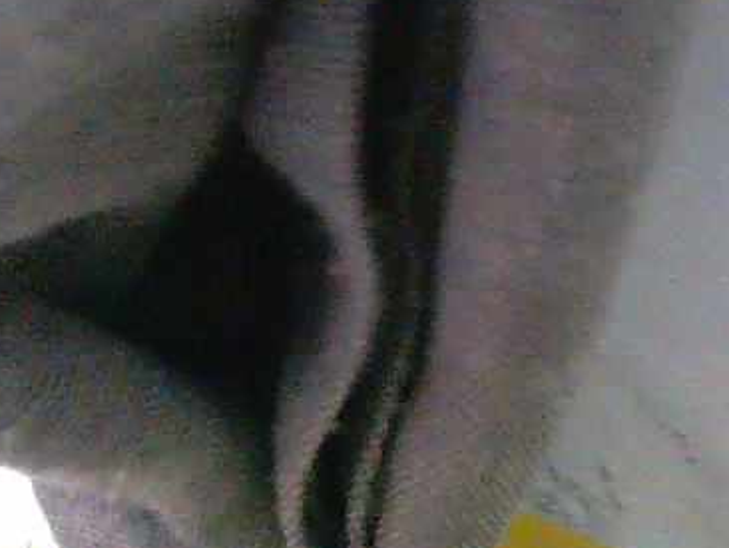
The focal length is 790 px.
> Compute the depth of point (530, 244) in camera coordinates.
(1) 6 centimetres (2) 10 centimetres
(1)
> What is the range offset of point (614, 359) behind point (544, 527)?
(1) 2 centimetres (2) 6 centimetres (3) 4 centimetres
(1)
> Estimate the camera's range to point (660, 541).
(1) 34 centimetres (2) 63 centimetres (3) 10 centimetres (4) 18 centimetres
(3)
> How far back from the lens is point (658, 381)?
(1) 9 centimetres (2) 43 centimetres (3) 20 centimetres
(1)
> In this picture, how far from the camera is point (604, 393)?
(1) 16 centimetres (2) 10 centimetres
(2)
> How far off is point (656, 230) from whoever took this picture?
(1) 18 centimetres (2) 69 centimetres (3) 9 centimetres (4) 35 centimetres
(3)
